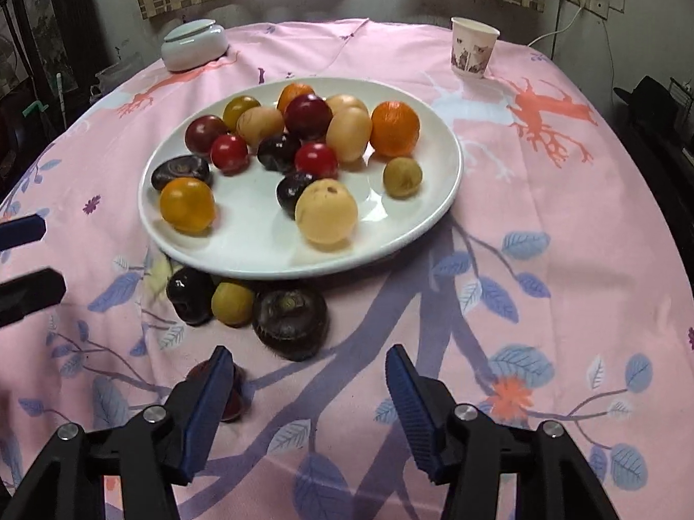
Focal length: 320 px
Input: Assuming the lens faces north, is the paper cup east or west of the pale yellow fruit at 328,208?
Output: East.
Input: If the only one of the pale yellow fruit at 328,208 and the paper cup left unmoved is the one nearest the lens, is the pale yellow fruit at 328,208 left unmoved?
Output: Yes.
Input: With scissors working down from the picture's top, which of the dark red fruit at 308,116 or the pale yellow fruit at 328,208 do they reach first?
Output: The dark red fruit.
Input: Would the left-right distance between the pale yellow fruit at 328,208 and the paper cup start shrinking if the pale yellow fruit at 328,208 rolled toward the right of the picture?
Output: Yes.
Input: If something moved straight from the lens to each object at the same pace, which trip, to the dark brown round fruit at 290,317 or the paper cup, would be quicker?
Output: The dark brown round fruit.
